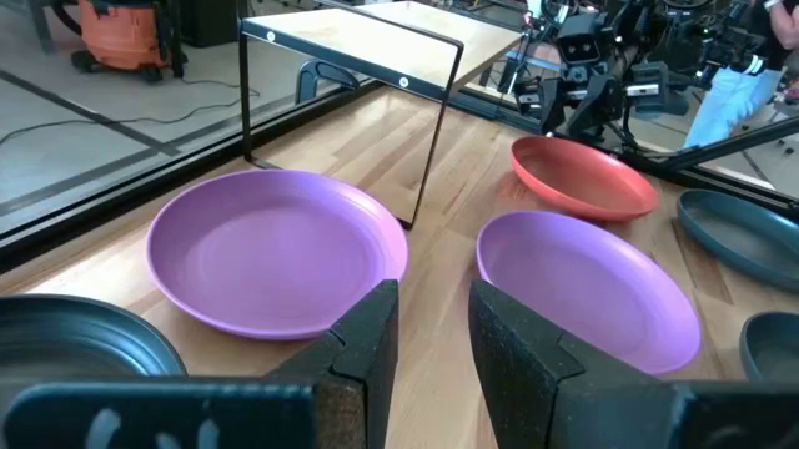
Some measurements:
- Relative to my gripper, is the purple plate seen at 276,243 on the left or the right?
= left
- how far ahead along the gripper direction is the purple plate seen at 276,243
Use cm. A rough figure will do.
= 22
